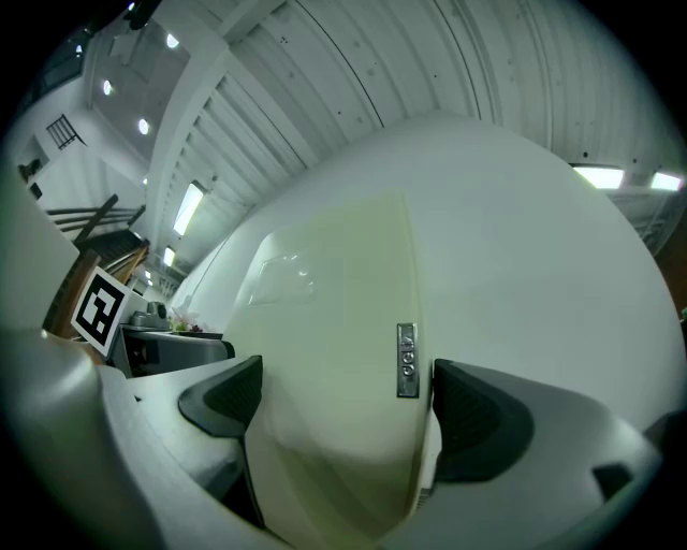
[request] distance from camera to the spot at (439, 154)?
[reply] Somewhere near 38.1 centimetres.
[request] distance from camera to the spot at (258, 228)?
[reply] Somewhere near 85.4 centimetres.
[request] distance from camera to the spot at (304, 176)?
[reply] Somewhere near 102.6 centimetres.
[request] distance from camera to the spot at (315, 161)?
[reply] Somewhere near 106.1 centimetres.
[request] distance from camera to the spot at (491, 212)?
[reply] Somewhere near 21.3 centimetres.
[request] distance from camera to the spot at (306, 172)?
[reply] Somewhere near 108.8 centimetres.
